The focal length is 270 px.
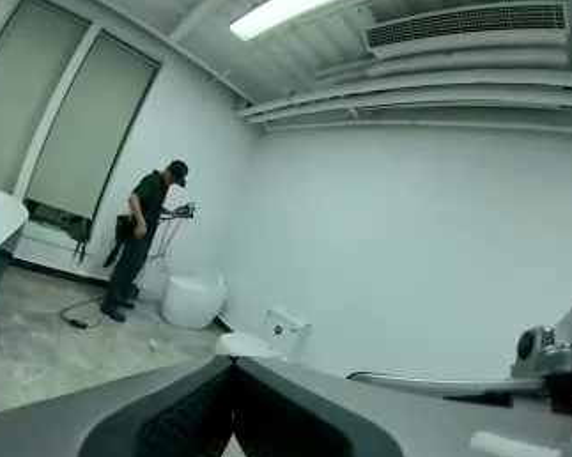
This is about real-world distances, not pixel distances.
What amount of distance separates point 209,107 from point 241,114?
0.388 meters

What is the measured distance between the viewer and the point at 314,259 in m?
2.398

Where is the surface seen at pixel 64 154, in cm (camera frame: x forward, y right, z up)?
(197.8, -208.9, 73.5)

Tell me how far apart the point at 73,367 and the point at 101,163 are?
1991 mm

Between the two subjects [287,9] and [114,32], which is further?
[114,32]

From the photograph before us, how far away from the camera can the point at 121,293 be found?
194.9 centimetres

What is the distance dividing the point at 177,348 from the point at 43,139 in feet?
7.420

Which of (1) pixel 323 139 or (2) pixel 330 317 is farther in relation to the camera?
(1) pixel 323 139

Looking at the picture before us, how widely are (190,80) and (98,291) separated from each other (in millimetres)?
2499

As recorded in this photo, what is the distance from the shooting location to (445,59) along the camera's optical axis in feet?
4.871

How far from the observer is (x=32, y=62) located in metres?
1.538

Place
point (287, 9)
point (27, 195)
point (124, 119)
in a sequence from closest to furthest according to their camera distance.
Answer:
point (287, 9) → point (27, 195) → point (124, 119)

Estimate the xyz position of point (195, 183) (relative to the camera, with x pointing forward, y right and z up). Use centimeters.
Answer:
(292.6, -102.7, 53.0)

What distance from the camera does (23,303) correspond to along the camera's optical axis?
4.350 ft

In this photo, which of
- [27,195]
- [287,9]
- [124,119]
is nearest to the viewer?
[287,9]

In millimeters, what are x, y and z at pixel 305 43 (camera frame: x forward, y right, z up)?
(2126, 223, 1631)

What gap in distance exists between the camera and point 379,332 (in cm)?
186.9

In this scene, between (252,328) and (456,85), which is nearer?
(456,85)

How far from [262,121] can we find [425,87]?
5.998 ft

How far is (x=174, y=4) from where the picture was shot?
1.870 m

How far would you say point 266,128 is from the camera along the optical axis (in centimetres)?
332.0

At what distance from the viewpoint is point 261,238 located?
9.407 feet

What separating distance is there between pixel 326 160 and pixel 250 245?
121.3 centimetres
